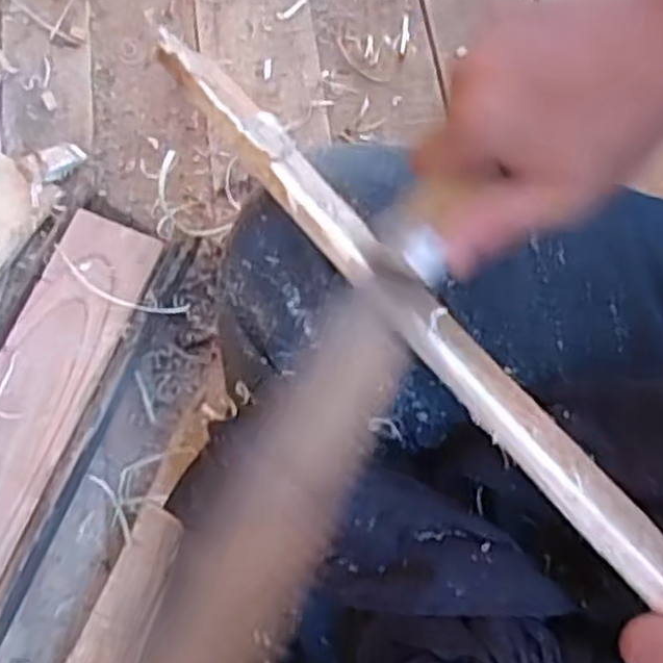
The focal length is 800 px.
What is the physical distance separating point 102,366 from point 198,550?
0.393ft

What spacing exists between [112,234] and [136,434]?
12.8cm

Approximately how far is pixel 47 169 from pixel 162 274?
0.453 feet

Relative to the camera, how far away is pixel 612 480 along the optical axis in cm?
32.4

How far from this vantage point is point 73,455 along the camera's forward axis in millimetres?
461

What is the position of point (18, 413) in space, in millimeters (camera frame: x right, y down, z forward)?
(-179, 45, 464)

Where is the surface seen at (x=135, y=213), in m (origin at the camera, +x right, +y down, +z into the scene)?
(-0.141, -0.086, 0.569)

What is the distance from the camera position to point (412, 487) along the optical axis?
32.9 centimetres

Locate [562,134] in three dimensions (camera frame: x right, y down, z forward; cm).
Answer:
(8.2, -7.1, 27.9)

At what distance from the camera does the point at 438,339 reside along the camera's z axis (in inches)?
11.71

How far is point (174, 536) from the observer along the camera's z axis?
48.3cm

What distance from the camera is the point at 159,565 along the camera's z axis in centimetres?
48.1

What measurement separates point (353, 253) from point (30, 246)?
334 millimetres

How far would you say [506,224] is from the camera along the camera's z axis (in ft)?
0.95

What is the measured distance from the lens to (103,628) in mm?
473

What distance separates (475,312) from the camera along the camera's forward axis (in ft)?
1.14

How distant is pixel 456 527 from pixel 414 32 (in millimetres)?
427
